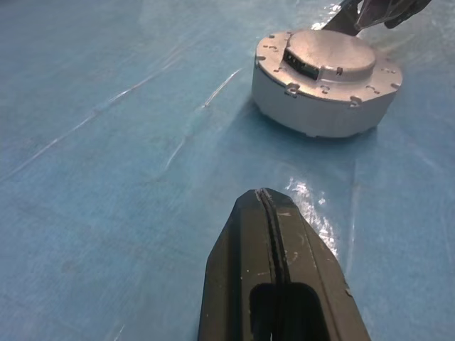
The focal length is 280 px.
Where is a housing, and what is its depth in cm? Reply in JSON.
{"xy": [313, 106], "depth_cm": 16.3}
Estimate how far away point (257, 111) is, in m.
0.211
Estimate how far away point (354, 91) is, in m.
0.164
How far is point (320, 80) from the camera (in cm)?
16.8
